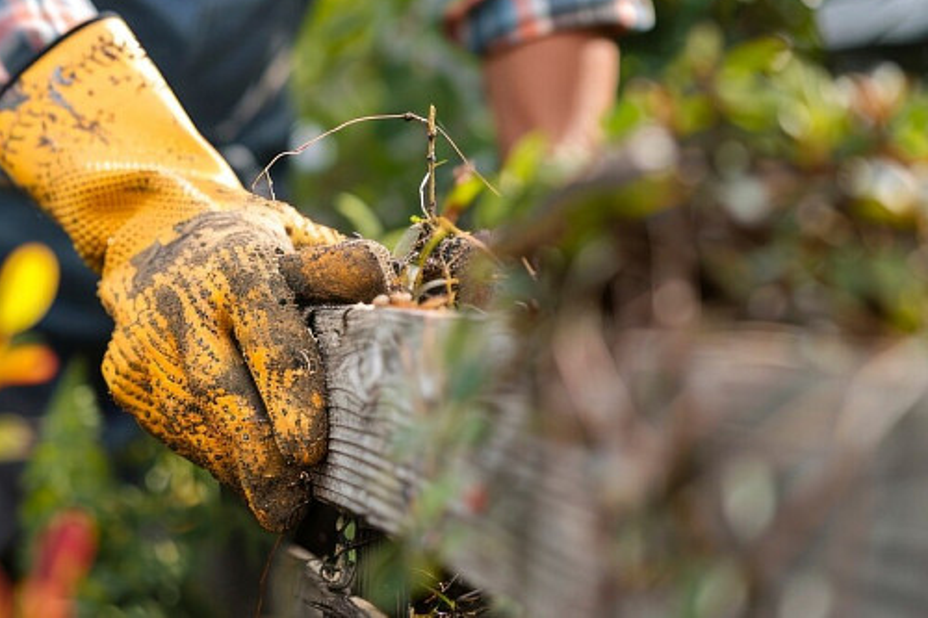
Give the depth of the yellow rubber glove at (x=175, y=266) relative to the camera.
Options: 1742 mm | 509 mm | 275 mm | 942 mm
942 mm
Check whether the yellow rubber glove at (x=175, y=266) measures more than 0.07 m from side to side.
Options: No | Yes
Yes
